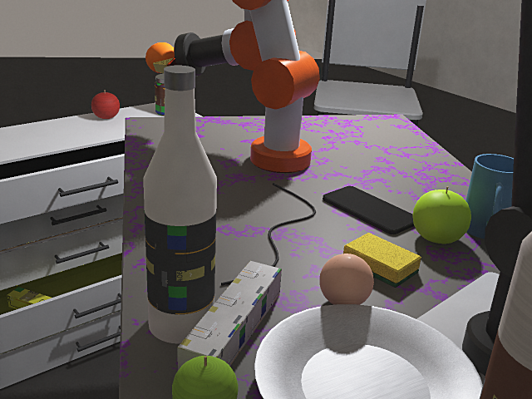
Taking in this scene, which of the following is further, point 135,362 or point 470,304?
point 470,304

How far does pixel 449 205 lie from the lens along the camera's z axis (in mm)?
889

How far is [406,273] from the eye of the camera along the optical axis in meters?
0.824

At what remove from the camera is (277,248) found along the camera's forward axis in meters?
0.891

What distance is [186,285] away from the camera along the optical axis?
0.660m

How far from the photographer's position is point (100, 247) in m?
1.727

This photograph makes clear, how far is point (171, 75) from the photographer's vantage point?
22.96 inches

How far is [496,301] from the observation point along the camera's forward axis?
661 mm

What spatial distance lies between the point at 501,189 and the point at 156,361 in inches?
21.38

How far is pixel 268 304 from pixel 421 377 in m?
0.196

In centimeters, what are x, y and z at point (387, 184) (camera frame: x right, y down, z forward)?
(22.0, -2.8, 111.9)

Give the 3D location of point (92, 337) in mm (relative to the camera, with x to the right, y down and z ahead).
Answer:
(-490, 389, 1748)

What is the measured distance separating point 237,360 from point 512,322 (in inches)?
12.38

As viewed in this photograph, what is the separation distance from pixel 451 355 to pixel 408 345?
0.159 feet

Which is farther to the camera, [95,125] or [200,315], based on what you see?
[95,125]

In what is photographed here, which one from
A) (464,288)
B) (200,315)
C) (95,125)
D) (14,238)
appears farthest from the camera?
(95,125)

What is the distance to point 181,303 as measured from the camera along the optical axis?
0.669 metres
